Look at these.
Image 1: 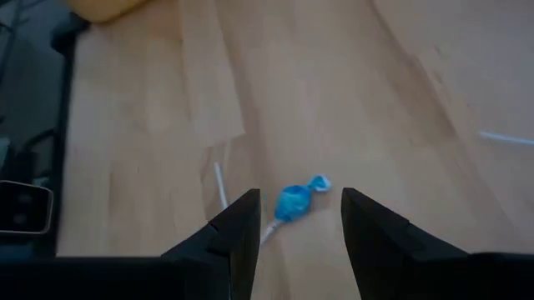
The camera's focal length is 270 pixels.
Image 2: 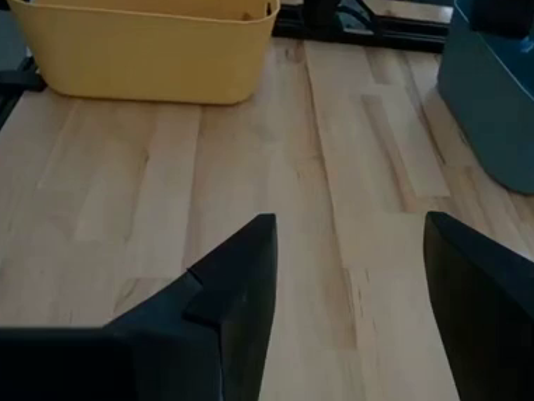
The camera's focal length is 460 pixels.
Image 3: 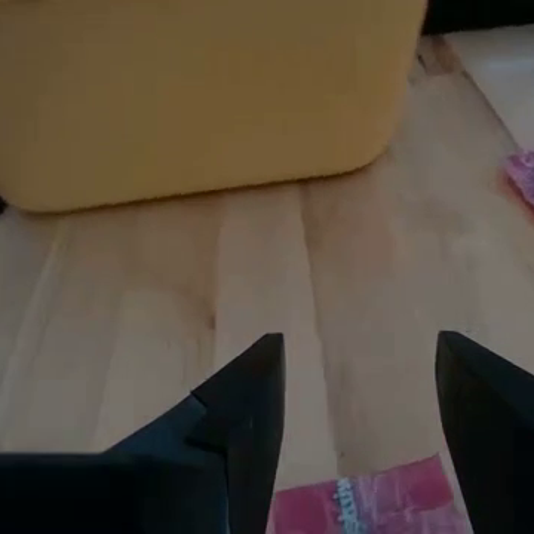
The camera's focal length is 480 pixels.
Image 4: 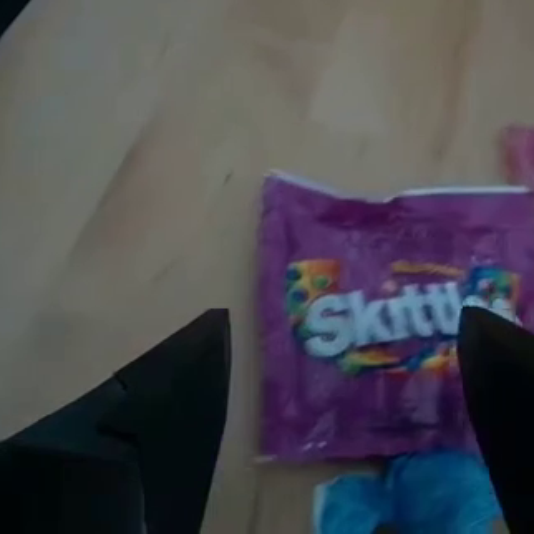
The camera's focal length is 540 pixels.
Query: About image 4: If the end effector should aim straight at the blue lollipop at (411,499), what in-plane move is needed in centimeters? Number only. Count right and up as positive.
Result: 1.7, -3.6
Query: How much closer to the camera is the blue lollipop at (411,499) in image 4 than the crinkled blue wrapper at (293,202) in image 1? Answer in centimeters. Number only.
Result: 6.5
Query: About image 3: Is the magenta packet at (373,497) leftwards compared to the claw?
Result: No.
